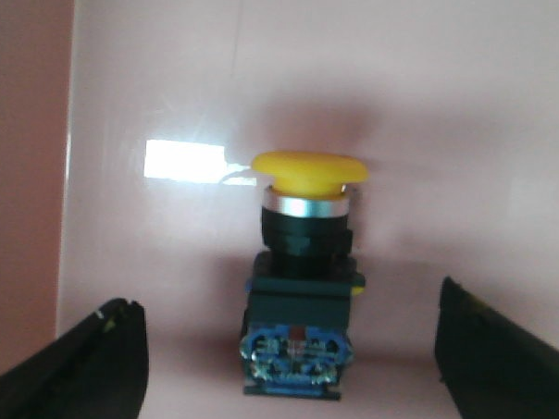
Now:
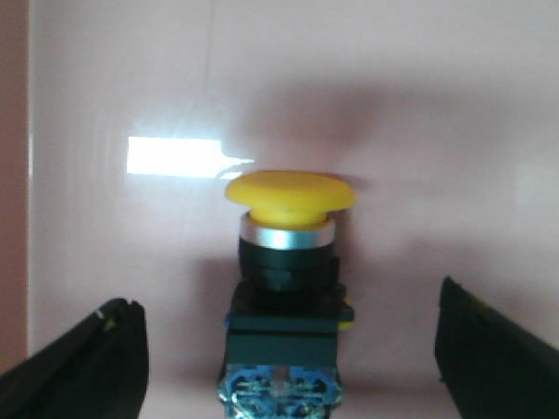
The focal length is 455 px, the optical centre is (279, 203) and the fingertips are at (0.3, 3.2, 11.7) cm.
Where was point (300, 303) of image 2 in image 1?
[316, 269]
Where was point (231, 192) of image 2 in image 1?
[256, 163]
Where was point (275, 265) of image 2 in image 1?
[295, 232]
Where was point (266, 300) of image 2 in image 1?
[285, 267]
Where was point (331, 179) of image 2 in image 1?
[347, 156]
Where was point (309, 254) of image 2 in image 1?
[326, 223]
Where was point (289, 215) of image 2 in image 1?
[309, 184]
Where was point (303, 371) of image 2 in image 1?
[317, 331]
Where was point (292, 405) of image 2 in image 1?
[307, 364]
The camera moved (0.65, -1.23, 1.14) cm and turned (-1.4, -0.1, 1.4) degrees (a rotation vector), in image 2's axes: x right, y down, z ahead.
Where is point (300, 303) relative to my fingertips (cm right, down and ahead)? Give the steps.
Match in image 1: (316, 269)
Lens distortion: small
Without the rotation = (316, 269) rotated by (1.4, 0.1, -1.4) degrees = (318, 257)
Disparity in y = 257 − 303 = -46 px
Pixels from centre = 257 − 203 = 54 px
Depth = (focal length × move down − pixels from centre × move ahead) / disparity = (455 × (-1.23) − 54 × 1.14) / (-46) = (-559.65 − 61.56) / (-46) = -621.21 / (-46) = 13.5 cm
Right of the camera = (x − centre x) × depth / focal length = (300 − 279) × 13.5 / 455 = 0.6 cm
Down from the camera = (y − centre y) × depth / focal length = (303 − 203) × 13.5 / 455 = 3.0 cm
From the fingertips = (right, down, depth) − fingertips = (0.6, 3.0, 13.5) − (0.3, 3.2, 11.7) = (0.3, -0.2, 1.8) cm
Would closing now pinch that exact spot? no
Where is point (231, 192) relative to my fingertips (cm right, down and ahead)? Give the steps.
Match in image 1: (256, 163)
Lens distortion: small
Without the rotation = (256, 163) rotated by (1.4, 0.1, -1.4) degrees = (256, 152)
Disparity in y = 152 − 192 = -40 px
Pixels from centre = 152 − 203 = -51 px
Depth = (focal length × move down − pixels from centre × move ahead) / disparity = (455 × (-1.23) − (-51) × 1.14) / (-40) = (-559.65 − (-58.14)) / (-40) = -501.51 / (-40) = 12.5 cm
Right of the camera = (x − centre x) × depth / focal length = (231 − 279) × 12.5 / 455 = -1.3 cm
Down from the camera = (y − centre y) × depth / focal length = (192 − 203) × 12.5 / 455 = -0.3 cm
From the fingertips = (right, down, depth) − fingertips = (-1.3, -0.3, 12.5) − (0.3, 3.2, 11.7) = (-1.6, -3.5, 0.8) cm
Would closing now pinch that exact spot? no
